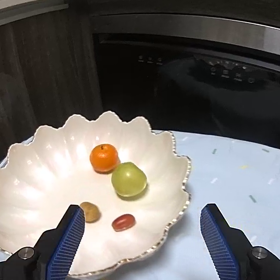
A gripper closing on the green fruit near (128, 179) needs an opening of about 5 centimeters.
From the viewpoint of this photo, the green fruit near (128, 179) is 29 centimeters away.
